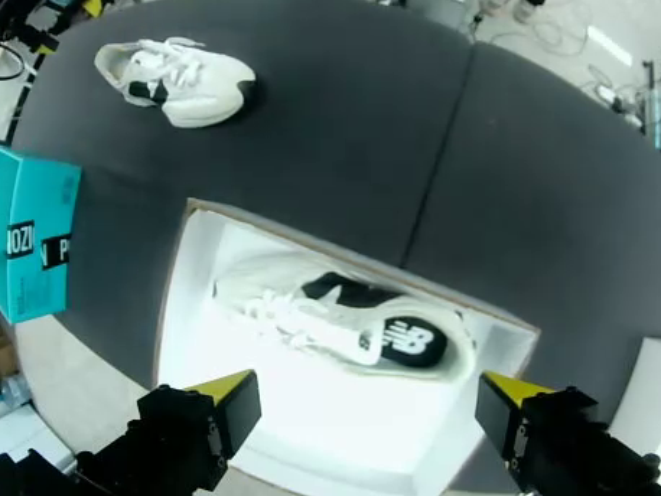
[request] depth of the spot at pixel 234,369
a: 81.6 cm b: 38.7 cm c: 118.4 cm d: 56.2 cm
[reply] b
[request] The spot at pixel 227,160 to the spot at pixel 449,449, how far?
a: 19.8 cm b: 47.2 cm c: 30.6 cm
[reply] b
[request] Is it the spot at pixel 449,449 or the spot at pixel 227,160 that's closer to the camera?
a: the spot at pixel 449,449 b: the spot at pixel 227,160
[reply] a
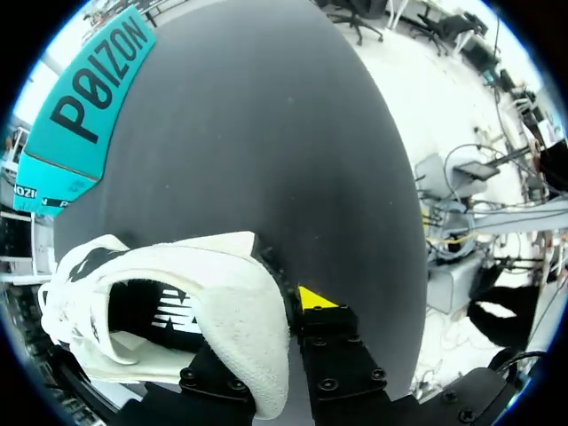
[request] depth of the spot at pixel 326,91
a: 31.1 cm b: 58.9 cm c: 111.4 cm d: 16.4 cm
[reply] d
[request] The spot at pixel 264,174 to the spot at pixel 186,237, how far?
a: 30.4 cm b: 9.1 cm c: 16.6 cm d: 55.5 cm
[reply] b
